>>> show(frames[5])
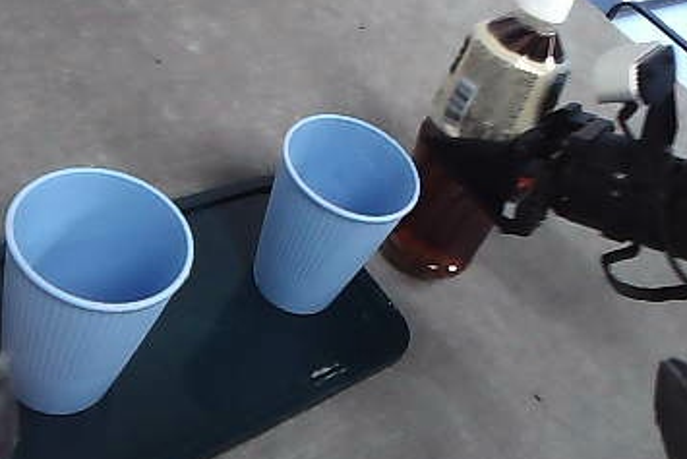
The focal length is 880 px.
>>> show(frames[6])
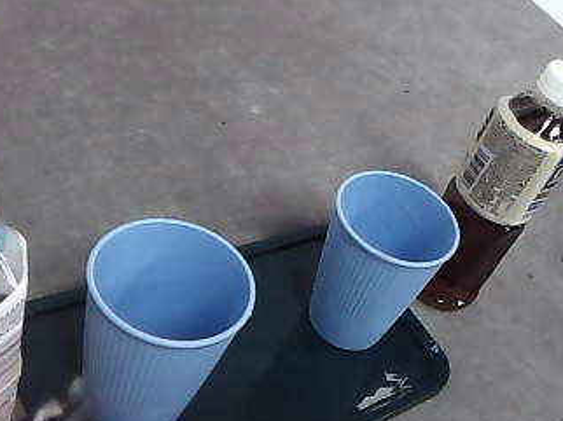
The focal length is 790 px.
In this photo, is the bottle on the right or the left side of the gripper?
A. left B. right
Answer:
B
